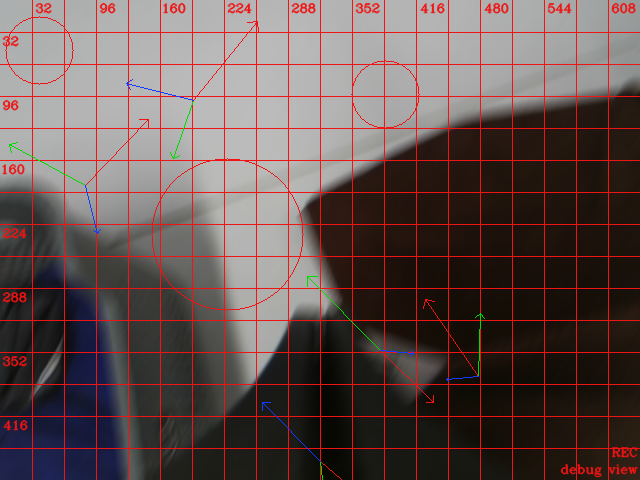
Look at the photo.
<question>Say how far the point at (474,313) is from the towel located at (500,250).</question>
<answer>2.4 in</answer>
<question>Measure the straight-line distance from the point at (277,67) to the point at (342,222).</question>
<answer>8.2 in</answer>
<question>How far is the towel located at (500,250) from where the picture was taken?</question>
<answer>17.0 in</answer>
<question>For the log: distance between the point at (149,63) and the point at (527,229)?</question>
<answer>18.0 in</answer>
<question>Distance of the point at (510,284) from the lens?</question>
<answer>16.5 in</answer>
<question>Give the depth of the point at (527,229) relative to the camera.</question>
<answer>17.2 in</answer>
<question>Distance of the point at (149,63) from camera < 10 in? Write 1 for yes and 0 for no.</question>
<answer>0</answer>
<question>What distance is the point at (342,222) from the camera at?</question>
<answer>18.3 in</answer>
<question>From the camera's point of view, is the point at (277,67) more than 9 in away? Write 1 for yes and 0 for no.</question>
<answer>1</answer>
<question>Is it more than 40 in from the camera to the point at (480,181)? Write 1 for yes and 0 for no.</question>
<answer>0</answer>
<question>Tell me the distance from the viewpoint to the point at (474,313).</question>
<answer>16.3 in</answer>
